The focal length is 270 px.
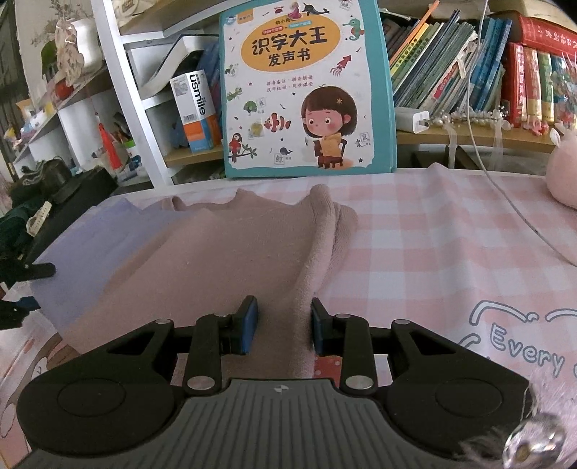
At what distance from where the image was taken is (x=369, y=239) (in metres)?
0.212

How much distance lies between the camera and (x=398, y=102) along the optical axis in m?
0.326

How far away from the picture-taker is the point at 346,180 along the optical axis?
0.297 meters

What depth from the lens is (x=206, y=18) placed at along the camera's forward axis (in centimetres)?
36.4

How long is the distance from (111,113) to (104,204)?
421 mm

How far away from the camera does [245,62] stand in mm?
319

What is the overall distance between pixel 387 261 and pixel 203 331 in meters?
0.150

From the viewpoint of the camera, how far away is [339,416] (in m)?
0.046

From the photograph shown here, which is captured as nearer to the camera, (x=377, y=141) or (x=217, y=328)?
(x=217, y=328)

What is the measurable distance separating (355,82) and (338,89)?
2.3cm

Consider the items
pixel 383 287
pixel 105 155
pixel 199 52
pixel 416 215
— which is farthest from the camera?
pixel 105 155

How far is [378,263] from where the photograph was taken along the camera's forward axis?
18.8 cm

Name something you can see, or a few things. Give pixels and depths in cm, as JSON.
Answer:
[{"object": "desk", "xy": [433, 252], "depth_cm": 17.9}]

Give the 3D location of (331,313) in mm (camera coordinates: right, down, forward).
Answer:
(33, 46, 164)

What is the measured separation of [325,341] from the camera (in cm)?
9.3

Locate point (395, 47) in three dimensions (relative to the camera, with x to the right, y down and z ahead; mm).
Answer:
(165, -275, 282)

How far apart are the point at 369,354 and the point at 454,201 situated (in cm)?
21.3

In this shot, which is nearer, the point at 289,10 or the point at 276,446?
the point at 276,446
